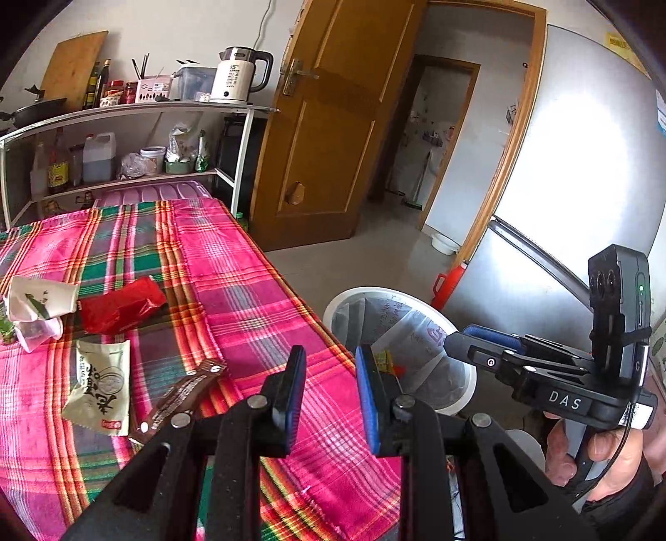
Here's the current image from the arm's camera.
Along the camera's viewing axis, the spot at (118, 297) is 18.8 cm out.
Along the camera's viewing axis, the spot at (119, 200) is 74.0 cm out.
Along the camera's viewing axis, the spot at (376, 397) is 8.0 cm out.
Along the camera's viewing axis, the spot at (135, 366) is 15.4 cm out.
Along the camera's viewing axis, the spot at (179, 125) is 74.4 cm out.
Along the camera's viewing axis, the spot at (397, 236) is 210.5 cm out.
